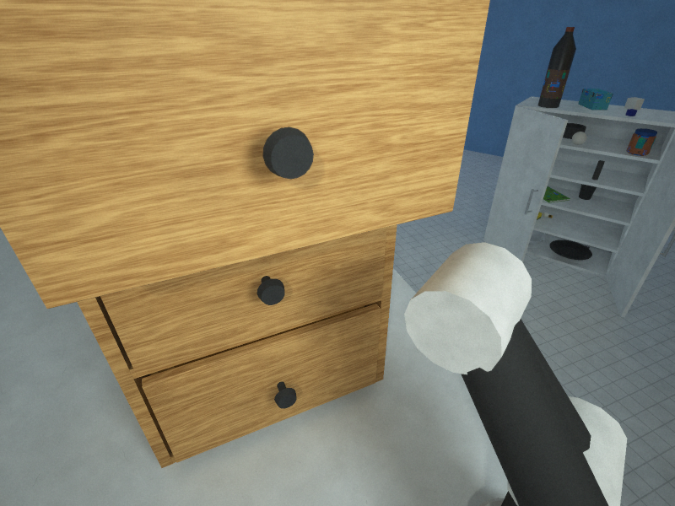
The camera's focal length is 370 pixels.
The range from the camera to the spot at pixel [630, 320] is 62.1 inches.
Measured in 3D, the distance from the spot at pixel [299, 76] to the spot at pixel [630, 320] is 74.9 inches.
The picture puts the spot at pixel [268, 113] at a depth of 8.3 inches.
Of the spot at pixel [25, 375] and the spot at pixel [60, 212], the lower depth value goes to the spot at pixel [60, 212].
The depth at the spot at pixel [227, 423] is 18.7 inches.
